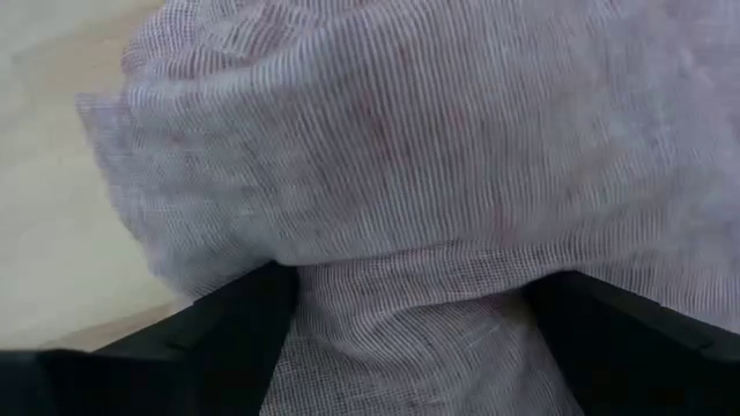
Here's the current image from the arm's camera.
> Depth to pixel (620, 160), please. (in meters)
It's about 0.092 m away.
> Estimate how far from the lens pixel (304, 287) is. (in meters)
Looks like 0.099 m.
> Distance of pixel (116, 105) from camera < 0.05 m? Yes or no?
No.
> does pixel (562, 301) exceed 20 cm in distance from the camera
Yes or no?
No.
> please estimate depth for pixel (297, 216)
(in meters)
0.090 m from the camera.
